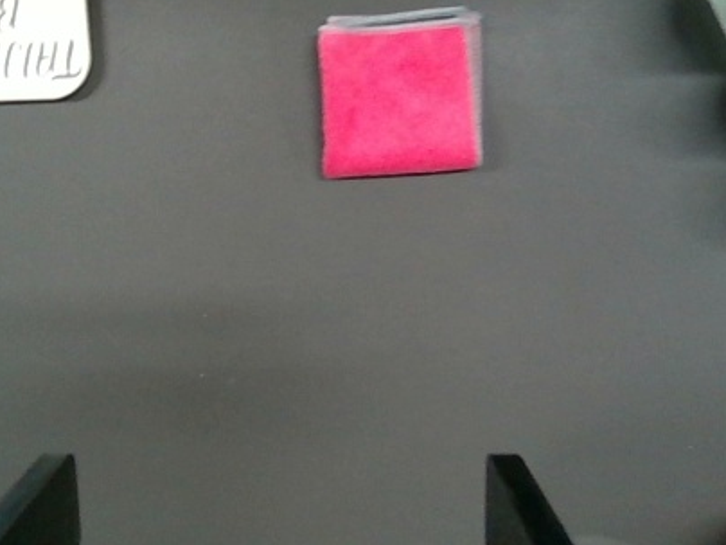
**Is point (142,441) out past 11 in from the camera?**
yes

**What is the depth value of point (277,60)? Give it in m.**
The camera is 0.53 m from point (277,60).

